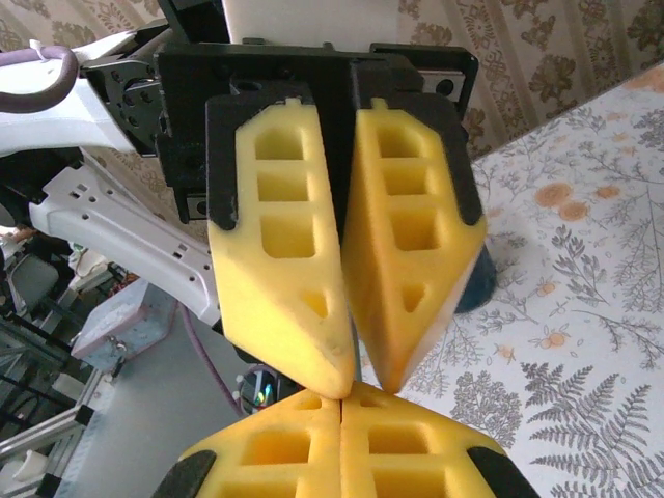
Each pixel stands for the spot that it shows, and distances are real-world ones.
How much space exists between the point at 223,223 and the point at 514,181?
1.712 feet

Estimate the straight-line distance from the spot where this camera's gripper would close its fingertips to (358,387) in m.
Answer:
0.01

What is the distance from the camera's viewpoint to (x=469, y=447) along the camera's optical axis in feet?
0.21

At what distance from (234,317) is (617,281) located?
38.8 cm

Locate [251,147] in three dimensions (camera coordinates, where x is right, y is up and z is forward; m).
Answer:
(-0.018, 0.022, 0.089)

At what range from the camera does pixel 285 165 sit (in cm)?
8.8

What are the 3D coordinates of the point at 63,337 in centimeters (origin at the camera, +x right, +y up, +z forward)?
(-228.5, -75.0, 337.5)

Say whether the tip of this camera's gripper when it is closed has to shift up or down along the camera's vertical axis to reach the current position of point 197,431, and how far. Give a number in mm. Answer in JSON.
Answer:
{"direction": "down", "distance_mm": 207}

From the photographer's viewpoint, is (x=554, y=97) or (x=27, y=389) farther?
(x=27, y=389)

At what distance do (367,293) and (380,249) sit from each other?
1.2cm

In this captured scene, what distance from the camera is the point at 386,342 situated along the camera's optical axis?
79 mm

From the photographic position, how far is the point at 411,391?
1.307ft

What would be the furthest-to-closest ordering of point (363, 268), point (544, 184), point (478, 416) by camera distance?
point (544, 184)
point (478, 416)
point (363, 268)

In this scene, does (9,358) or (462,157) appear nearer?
(462,157)

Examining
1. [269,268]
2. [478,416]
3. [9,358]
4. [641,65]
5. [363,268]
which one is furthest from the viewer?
[9,358]

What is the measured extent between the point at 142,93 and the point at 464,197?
7.23 inches

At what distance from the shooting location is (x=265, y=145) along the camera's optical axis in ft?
0.31

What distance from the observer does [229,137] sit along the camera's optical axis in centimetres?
9.0

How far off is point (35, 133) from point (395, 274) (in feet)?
1.02

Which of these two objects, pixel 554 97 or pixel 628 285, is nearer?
pixel 628 285

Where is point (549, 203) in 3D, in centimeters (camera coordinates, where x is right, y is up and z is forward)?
(24.8, 5.2, 46.6)

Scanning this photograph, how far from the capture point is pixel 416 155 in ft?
0.34

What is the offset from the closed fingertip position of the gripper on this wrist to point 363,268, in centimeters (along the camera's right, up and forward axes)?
(0.6, 3.1, 0.3)

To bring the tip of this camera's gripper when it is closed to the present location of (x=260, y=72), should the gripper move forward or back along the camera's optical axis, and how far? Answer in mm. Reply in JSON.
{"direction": "forward", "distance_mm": 19}

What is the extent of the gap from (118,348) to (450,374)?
630mm

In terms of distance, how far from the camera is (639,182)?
417 mm

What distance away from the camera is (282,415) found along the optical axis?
74mm
